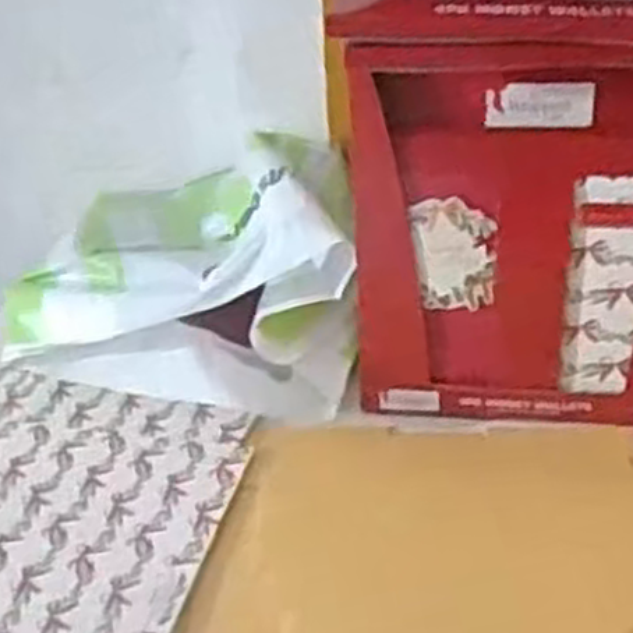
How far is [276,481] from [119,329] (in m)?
0.13

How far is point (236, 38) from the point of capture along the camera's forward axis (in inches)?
34.02

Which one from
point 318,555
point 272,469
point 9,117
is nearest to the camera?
point 318,555

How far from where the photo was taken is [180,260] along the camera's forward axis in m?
0.73

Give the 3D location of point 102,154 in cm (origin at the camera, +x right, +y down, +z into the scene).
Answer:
(-18.9, -14.3, 94.8)

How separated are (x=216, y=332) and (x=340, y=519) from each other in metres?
0.16

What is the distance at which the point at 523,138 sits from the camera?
0.59 m

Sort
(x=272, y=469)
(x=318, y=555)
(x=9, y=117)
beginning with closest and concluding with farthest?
(x=318, y=555) → (x=272, y=469) → (x=9, y=117)

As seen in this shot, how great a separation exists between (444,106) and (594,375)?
191 millimetres

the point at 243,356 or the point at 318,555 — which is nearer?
the point at 318,555

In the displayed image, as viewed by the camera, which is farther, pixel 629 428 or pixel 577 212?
pixel 629 428

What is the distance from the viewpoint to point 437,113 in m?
0.59

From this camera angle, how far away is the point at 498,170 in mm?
597

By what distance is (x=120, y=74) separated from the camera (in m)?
0.92

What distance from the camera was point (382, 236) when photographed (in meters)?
0.62

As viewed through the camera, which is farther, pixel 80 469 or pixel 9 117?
pixel 9 117

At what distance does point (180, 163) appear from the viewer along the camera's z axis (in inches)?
36.43

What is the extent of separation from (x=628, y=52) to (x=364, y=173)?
6.19 inches

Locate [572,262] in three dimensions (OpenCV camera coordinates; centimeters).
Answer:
(14.4, -3.0, 61.6)

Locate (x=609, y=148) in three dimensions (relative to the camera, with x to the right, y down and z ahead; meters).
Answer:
(0.156, -0.089, 0.584)

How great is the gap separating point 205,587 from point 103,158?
0.50m

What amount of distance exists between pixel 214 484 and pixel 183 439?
5.3 centimetres

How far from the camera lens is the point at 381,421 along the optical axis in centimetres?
68.8
